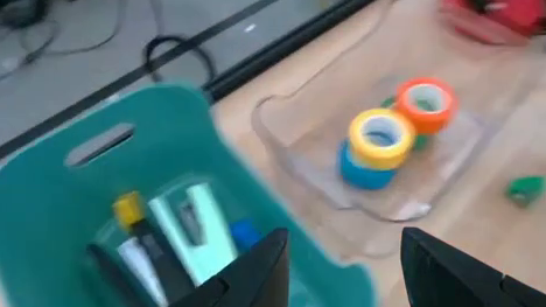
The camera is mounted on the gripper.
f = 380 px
- What distance separates pixel <504, 77> from the camera in cm?
- Approx. 47.5 cm.
- Which is farther out, pixel <292, 179> or pixel <89, 49>?
- Pixel <89, 49>.
- Tell me the distance from the viewpoint to pixel <427, 237>. Measure in cm.
- Approx. 9.3 cm.
- What's the distance from my viewpoint to pixel <468, 262> in cm?
- Approx. 7.7 cm.
- Between pixel <292, 179> and pixel <468, 262>, what's the distance in cm?
- Approx. 33.7 cm.
- Find the depth of pixel <250, 27>. Measure in cm.
- Approx. 200.1 cm.
- What depth would a depth sensor at the camera report for pixel <222, 8> in cm?
- Approx. 211.3 cm.
